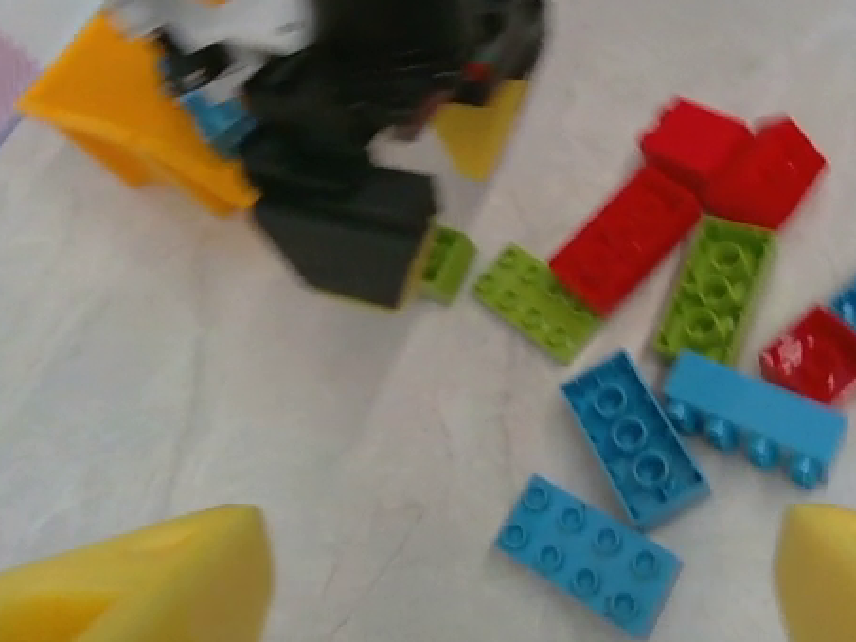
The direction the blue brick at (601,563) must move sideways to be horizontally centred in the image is left.
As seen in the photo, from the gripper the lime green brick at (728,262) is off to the right.
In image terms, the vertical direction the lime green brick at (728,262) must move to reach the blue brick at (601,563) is down.
